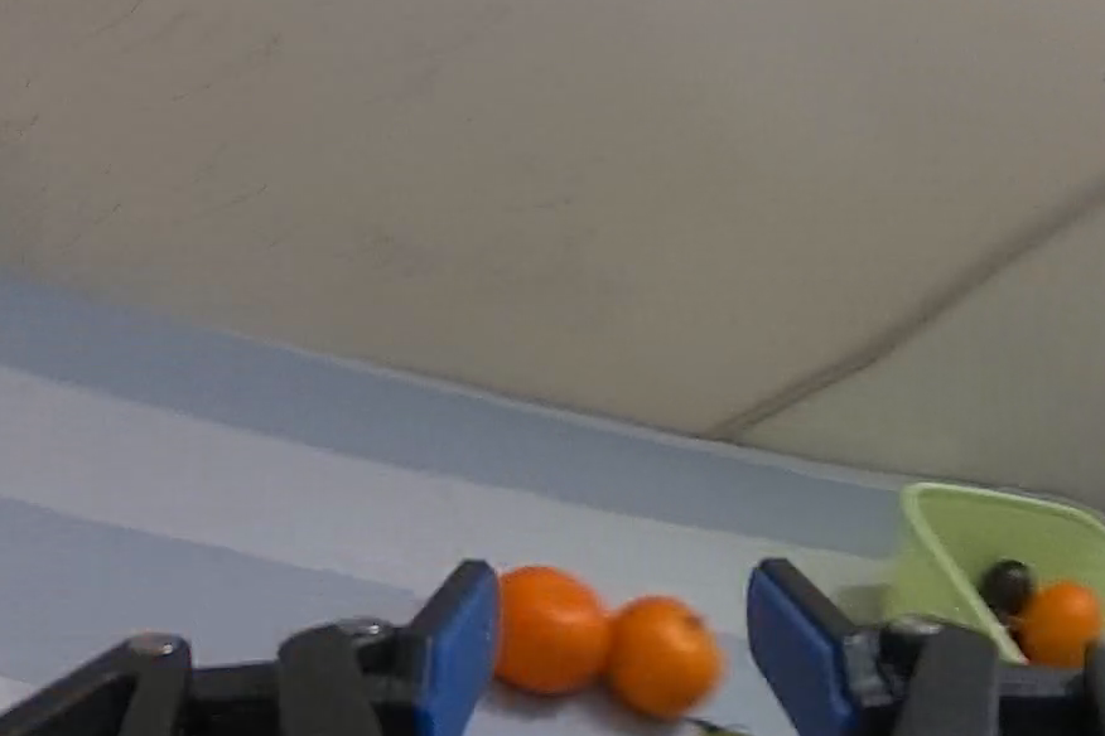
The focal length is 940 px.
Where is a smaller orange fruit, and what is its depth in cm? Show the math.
Location: (667, 662)
Opposite edges: (620, 610), (696, 702)
Apparent size = sqrt((696 - 620)^2 + (702 - 610)^2) = 119 px
Physical size ≈ 3.5 cm
Distance = focal length * physical size / apparent size = 940 * 3.5 / 119 = 27.6 cm
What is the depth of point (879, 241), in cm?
41.0
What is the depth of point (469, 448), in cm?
34.9
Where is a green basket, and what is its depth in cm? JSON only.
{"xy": [1060, 542], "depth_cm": 42.7}
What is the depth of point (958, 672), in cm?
9.1
